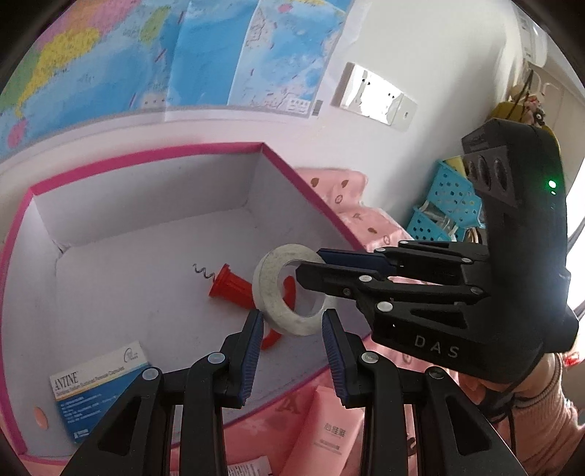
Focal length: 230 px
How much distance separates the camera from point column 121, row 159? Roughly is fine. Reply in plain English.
From the viewpoint of this photo, point column 121, row 159 is 6 in away.
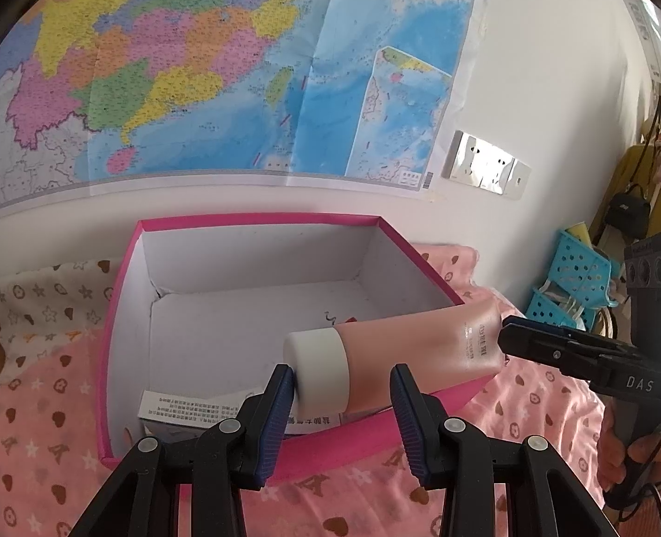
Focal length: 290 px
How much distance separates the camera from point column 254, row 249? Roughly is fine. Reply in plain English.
From the viewpoint of this photo, point column 254, row 249 is 13 in away.
